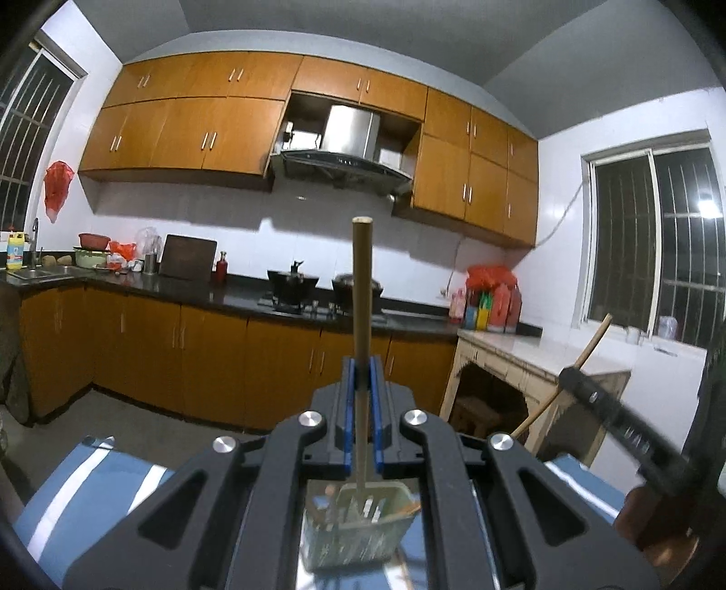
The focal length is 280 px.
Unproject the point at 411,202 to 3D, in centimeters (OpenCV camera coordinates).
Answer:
(31.0, -58.8, 165.6)

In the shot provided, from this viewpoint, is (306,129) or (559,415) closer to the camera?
(559,415)

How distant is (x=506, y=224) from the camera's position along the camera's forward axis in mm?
1813

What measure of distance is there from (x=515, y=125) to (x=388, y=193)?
1.35m

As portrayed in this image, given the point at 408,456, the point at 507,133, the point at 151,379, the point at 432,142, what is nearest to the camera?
the point at 408,456

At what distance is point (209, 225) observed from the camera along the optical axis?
172.4cm

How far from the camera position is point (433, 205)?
1.67 metres

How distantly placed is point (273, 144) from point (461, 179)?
1233 mm

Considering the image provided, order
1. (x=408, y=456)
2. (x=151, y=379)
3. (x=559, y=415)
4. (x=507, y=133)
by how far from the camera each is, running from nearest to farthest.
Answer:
(x=408, y=456), (x=559, y=415), (x=151, y=379), (x=507, y=133)

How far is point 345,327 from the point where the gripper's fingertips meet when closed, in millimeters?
1310

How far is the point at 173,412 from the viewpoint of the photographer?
4.216 feet

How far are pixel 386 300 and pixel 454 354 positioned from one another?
67.5cm

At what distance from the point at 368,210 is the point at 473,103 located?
1.26m

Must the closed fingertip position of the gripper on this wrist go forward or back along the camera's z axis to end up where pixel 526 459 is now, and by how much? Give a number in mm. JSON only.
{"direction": "back", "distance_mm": 77}

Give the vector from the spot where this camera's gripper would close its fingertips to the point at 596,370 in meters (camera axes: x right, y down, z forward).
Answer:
(1.066, 0.301, 0.772)

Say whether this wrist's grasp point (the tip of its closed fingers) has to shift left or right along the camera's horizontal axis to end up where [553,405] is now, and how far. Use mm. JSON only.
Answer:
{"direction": "right", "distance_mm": 709}

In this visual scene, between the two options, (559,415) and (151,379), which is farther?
(151,379)

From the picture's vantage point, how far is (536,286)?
186.9 centimetres

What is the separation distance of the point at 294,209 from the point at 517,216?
1.66 metres

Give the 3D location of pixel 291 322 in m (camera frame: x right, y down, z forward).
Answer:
(-0.357, 0.129, 1.368)

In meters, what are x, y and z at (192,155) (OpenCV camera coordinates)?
(-1.037, -0.859, 1.309)

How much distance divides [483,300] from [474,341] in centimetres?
84.0

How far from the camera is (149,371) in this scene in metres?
1.22

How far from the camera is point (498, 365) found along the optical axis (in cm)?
114.0

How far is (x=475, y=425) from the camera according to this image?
4.149 feet

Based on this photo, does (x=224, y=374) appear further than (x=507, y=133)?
No

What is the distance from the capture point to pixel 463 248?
2.16m
